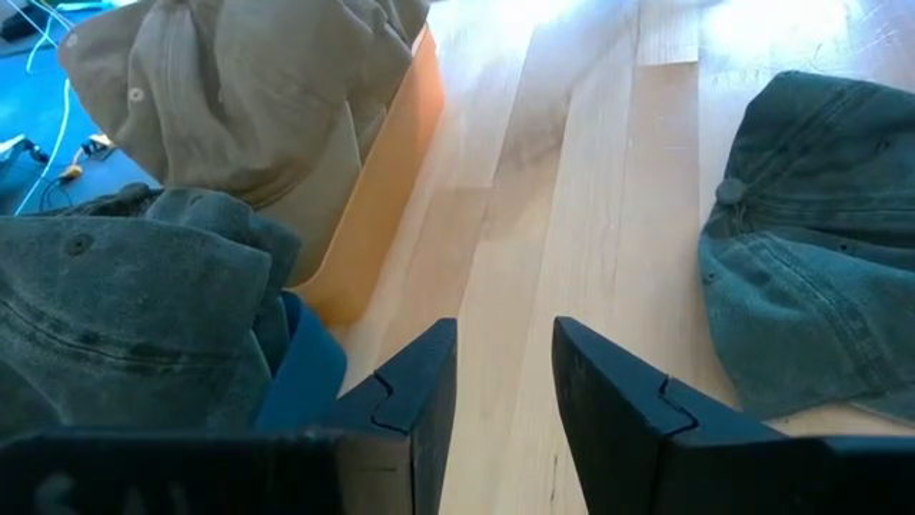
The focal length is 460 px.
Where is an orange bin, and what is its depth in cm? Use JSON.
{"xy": [381, 215], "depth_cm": 32.7}
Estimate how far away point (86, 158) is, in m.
2.431
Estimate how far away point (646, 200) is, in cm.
30.2
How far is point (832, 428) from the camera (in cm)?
21.0
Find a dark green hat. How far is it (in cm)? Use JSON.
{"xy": [808, 299], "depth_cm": 19.5}
